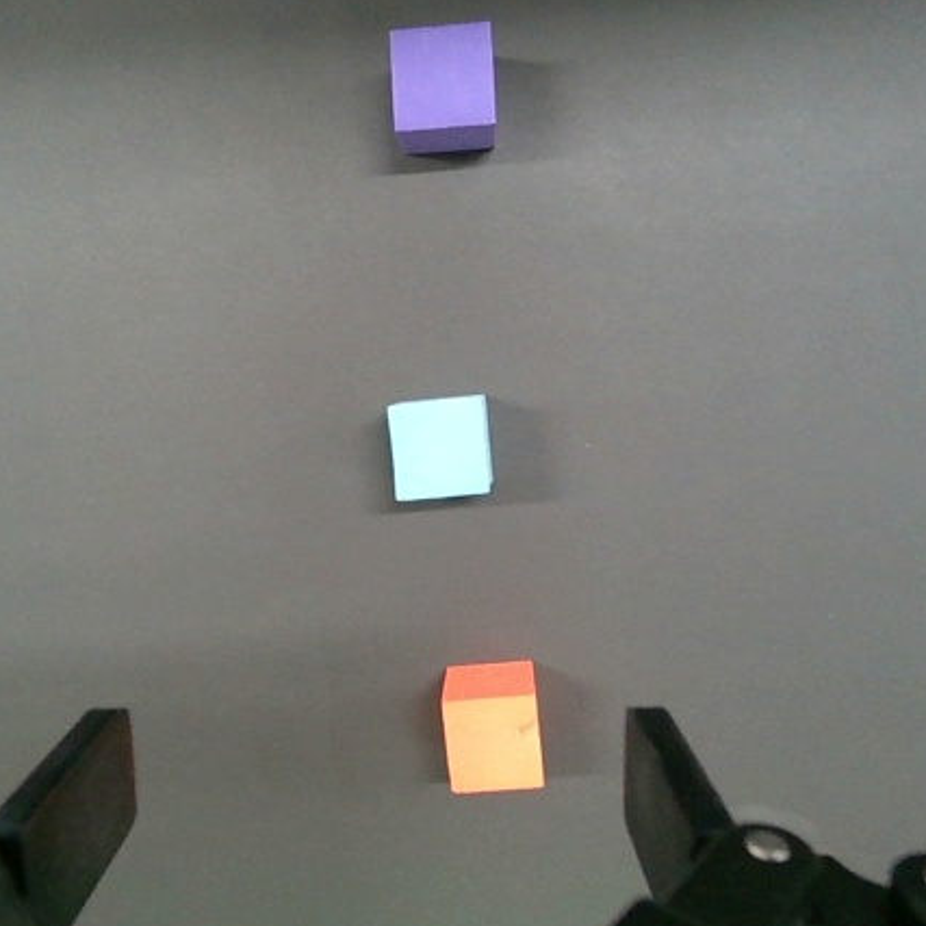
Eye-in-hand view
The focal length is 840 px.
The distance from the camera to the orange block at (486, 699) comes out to five hundred forty-two millimetres.
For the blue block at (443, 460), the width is sixty millimetres.
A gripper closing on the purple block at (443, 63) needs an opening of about sixty millimetres.
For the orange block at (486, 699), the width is fifty-nine millimetres.
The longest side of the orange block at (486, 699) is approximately eighty-four millimetres.
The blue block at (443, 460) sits five hundred twenty-seven millimetres from the camera.
